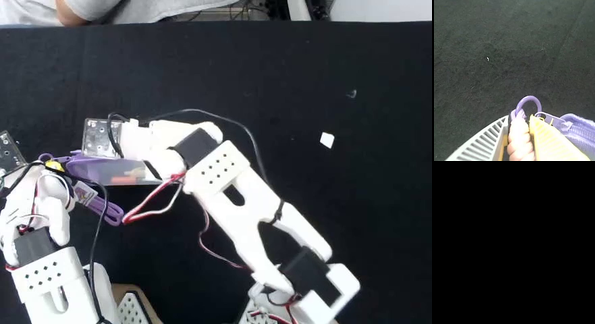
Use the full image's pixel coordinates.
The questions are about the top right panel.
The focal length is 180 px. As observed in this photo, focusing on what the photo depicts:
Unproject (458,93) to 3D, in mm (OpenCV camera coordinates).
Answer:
(-77, 17, 259)

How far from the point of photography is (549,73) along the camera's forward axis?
27.9 centimetres

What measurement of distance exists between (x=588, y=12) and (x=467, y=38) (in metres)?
0.228

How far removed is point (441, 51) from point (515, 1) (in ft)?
0.537

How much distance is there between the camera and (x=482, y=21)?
31.9 centimetres

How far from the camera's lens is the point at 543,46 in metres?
0.301

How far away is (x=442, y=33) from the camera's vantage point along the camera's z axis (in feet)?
0.993

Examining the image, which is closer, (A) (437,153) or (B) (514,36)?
(A) (437,153)

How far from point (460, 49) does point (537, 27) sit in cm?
13.5

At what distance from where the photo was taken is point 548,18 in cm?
33.0

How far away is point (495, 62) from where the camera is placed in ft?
0.931

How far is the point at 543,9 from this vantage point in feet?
1.112

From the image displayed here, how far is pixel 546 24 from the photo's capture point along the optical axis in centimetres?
32.4

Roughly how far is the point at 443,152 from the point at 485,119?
2.37 inches

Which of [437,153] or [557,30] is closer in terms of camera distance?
[437,153]

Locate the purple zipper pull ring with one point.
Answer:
(525, 105)

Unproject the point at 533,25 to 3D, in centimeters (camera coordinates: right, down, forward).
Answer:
(3.4, -9.7, 32.1)
